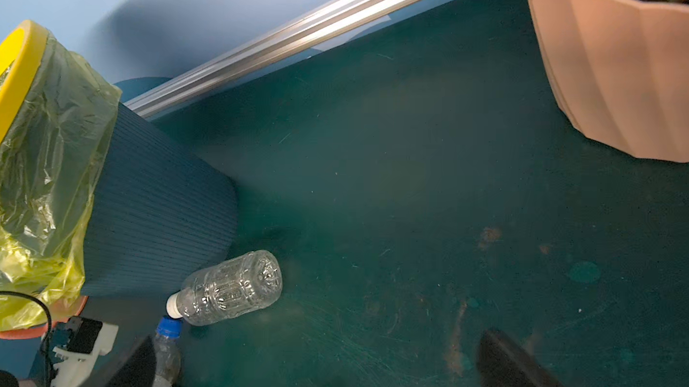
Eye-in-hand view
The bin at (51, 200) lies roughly 276 millimetres from the fingertips.
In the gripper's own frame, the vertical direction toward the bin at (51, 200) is down.
